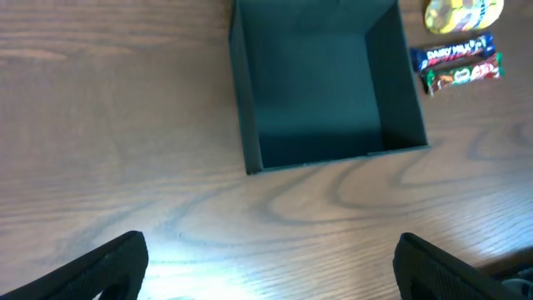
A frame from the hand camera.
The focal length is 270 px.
Along the tool's pointing axis, how far past the tip is the candy at column 426, row 57? Give it in inches. Reply in plain English.
To be level with the candy at column 426, row 57, the gripper must still advance 13.1 in.
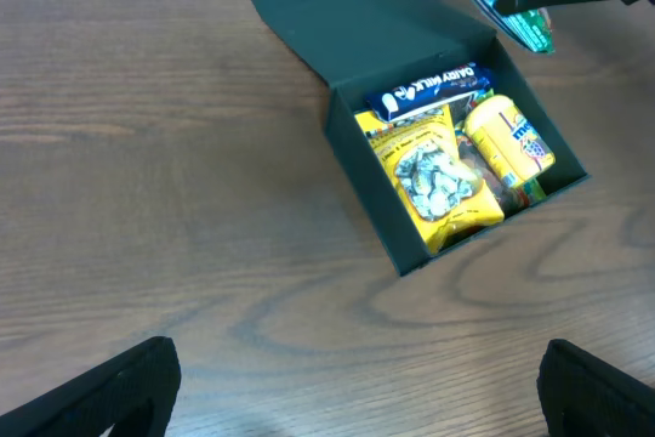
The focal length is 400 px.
Along the tool's pointing axis, how far past the tip is the blue packet at column 432, row 91? Give it in inches. Reply in plain English.
To be level with the blue packet at column 432, row 91, the gripper must still advance 14.2 in.
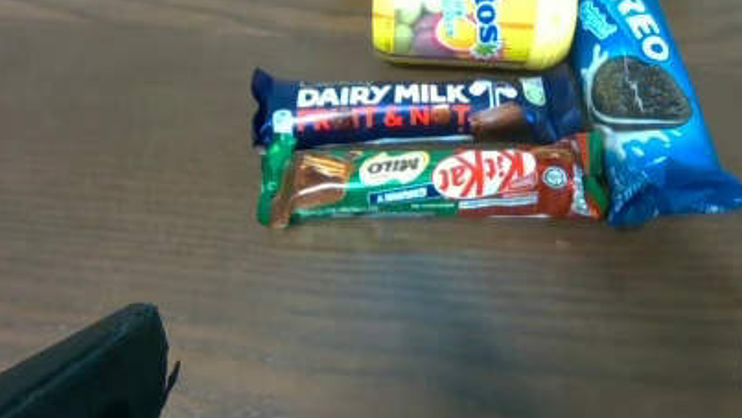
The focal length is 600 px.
Along the tool's pointing axis, how far past the tip is the candy at column 533, row 181? Give it in inches. Reply in plain English.
To be level with the candy at column 533, row 181, the gripper must still advance 5.2 in.
